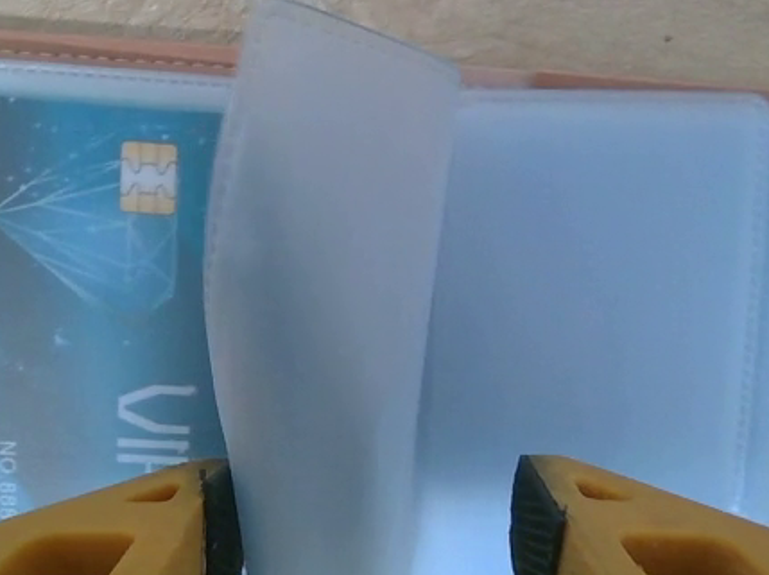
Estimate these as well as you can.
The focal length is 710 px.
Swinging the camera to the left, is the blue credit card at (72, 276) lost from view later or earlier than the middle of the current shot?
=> Later.
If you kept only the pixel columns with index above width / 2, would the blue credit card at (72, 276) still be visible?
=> No.
